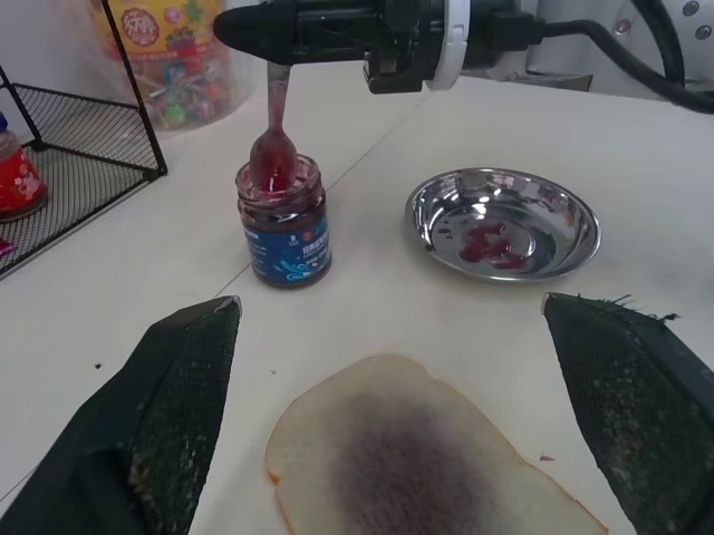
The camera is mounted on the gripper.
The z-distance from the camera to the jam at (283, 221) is 0.271 m.
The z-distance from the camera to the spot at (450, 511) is 0.188 m.
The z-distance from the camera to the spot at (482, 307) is 0.292 m.
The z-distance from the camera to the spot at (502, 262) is 0.320 m.
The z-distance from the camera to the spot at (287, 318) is 0.292 m.
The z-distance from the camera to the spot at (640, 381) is 0.068 m.
